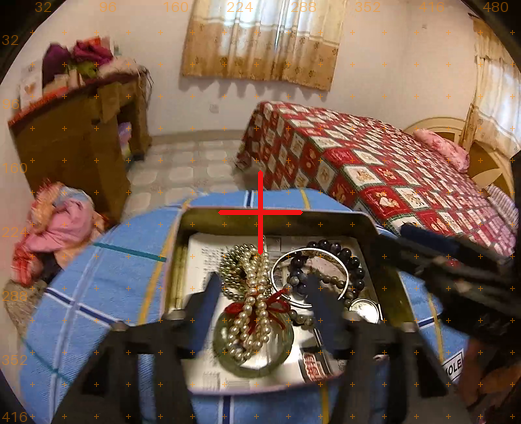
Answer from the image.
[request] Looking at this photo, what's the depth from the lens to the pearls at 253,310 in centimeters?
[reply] 14.2 centimeters.
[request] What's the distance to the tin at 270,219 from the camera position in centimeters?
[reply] 20.1 centimeters.
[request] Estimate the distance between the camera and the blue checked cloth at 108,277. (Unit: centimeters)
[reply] 15.2 centimeters.
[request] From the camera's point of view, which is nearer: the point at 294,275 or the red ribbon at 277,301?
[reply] The red ribbon at 277,301.
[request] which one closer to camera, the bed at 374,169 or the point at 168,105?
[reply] The bed at 374,169.
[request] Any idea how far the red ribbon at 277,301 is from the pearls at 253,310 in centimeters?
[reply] 2.0 centimeters.
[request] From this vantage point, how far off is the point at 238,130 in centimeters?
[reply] 192.6 centimeters.
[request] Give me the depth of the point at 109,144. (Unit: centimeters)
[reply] 74.3 centimeters.
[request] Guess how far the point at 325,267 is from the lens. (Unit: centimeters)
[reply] 20.6 centimeters.
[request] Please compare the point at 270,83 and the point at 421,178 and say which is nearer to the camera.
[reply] The point at 421,178.
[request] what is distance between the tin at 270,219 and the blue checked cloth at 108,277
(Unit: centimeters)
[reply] 18.1 centimeters.
